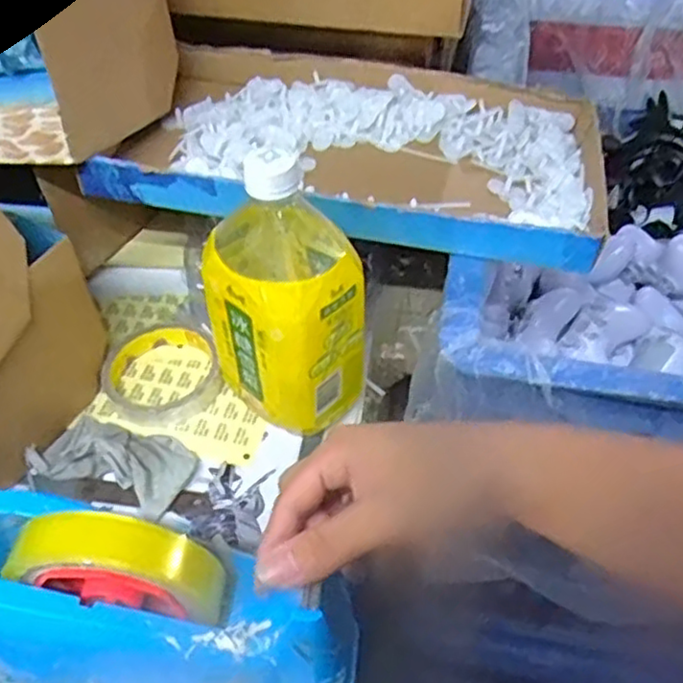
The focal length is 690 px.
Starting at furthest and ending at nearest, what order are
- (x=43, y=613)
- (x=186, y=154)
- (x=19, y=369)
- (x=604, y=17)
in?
(x=604, y=17)
(x=186, y=154)
(x=19, y=369)
(x=43, y=613)

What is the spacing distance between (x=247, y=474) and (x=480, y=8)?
0.593 meters

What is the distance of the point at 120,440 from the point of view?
0.472 metres

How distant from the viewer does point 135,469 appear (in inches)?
18.26

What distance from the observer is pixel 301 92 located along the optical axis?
0.583 m

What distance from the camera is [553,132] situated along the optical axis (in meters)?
0.568

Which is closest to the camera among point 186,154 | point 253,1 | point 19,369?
point 19,369

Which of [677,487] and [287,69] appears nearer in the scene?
[677,487]

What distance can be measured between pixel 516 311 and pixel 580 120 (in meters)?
0.243

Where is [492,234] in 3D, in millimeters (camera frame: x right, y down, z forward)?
(101, -71, 461)

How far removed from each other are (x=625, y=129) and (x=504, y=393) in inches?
32.76

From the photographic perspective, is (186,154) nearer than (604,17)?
Yes

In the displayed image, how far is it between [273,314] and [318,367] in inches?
2.15

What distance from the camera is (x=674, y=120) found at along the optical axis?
1009 millimetres

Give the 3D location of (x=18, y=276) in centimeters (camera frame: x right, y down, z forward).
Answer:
(-19.6, -3.9, 42.0)

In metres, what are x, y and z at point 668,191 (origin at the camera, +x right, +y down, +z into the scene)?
(0.493, -0.227, 1.043)

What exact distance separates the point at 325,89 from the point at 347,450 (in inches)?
13.92

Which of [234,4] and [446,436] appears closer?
[446,436]

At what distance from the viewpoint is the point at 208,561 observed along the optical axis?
34.7 centimetres

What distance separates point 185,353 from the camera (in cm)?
55.3

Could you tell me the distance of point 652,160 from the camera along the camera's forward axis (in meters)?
1.050

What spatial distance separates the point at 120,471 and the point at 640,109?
94.9cm

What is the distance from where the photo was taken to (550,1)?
1010 millimetres
